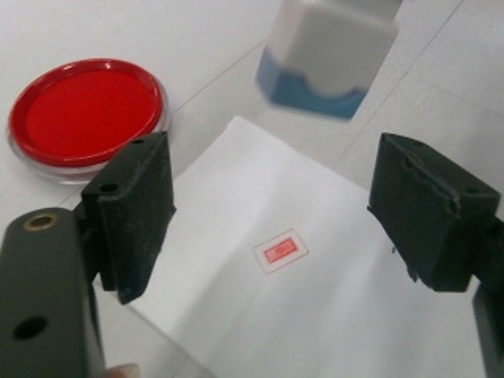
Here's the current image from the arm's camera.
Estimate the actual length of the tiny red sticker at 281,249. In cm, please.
2.1 cm
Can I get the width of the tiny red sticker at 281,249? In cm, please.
1.2 cm
